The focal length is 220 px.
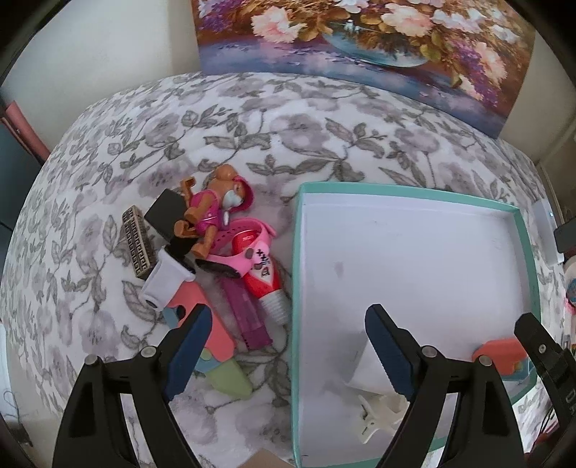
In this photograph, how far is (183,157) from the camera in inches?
9.10

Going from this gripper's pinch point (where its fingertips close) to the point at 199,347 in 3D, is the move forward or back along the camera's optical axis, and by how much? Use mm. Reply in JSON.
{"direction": "back", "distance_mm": 40}

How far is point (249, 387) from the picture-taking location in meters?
0.139

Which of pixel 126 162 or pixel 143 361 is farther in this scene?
pixel 126 162

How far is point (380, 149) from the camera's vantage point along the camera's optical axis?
22.5 cm

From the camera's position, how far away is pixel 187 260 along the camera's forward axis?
17.7 centimetres

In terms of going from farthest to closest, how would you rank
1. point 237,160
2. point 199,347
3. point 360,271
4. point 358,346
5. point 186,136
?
point 186,136 → point 237,160 → point 360,271 → point 358,346 → point 199,347

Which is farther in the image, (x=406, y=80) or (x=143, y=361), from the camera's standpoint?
(x=406, y=80)

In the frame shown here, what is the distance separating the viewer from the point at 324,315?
0.165 meters

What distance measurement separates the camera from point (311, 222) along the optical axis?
192 millimetres

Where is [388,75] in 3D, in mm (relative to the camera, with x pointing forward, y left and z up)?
(251, -167, 283)

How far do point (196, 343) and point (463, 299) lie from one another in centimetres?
22.5

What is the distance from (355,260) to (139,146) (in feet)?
1.080

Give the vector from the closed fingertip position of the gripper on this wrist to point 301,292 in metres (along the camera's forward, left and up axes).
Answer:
(0.040, -0.011, 0.000)

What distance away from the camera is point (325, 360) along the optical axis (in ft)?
0.500

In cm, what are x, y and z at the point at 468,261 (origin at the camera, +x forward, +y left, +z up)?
(17.2, -18.8, -1.5)

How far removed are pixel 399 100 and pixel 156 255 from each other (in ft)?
1.327

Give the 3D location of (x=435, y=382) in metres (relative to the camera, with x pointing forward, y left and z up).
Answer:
(0.052, -0.050, -0.046)

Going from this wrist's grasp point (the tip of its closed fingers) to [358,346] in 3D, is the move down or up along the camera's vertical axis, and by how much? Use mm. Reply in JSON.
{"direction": "down", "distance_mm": 43}

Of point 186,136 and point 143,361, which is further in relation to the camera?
point 186,136

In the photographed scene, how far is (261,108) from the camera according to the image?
0.838 ft

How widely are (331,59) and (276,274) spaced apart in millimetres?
349

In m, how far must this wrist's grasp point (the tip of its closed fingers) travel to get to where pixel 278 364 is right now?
0.062

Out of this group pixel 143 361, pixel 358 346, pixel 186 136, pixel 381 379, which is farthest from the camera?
pixel 186 136

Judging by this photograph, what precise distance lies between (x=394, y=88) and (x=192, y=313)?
414 millimetres

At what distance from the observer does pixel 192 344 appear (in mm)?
84

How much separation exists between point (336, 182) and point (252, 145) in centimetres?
11.7
